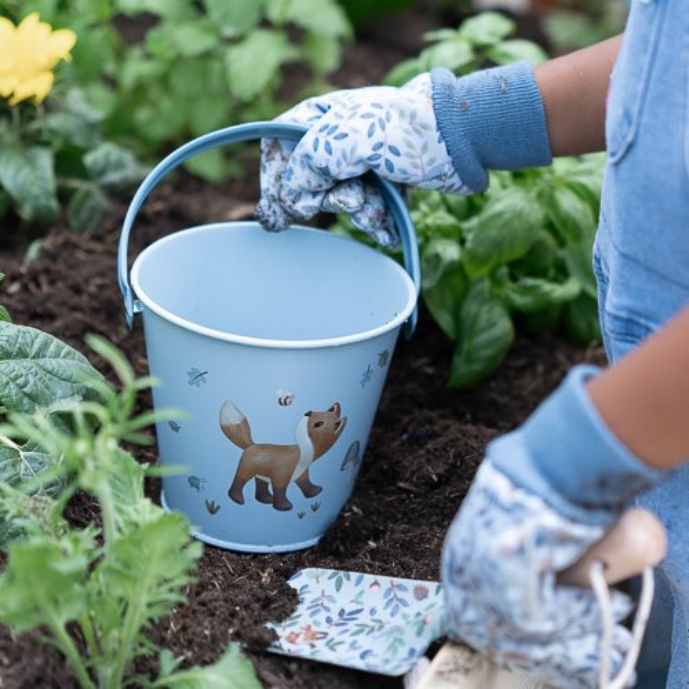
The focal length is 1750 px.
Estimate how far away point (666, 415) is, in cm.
70.9
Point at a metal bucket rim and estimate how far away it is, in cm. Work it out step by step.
Pixel: (272, 342)
Edges: (131, 281), (409, 312)
Span in the image = √((409 − 131)² + (312 − 281)²) = 280 px
Physical span ≈ 14.2 cm
Depth = focal length × physical span ÷ span in the image = 1750 × 14.2 ÷ 280 = 88.8 cm
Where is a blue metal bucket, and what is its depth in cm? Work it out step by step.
Pixel: (266, 363)
Edges: (266, 123), (266, 549)
Span in the image = 549 − 123 = 426 px
Physical span ≈ 22.4 cm
Depth = focal length × physical span ÷ span in the image = 1750 × 22.4 ÷ 426 = 92.0 cm
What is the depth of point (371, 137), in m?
0.897
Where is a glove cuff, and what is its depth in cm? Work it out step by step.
Pixel: (572, 452)
Edges: (521, 427), (644, 489)
Span in the image = √((644 − 521)² + (489 − 427)²) = 138 px
Physical span ≈ 5.6 cm
Depth = focal length × physical span ÷ span in the image = 1750 × 5.6 ÷ 138 = 71.0 cm
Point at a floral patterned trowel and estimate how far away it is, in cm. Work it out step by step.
Pixel: (361, 620)
Edges: (269, 623), (444, 620)
Span in the image = √((444 − 269)² + (623 − 620)²) = 175 px
Physical span ≈ 8.5 cm
Depth = focal length × physical span ÷ span in the image = 1750 × 8.5 ÷ 175 = 85.0 cm
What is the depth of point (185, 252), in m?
0.956
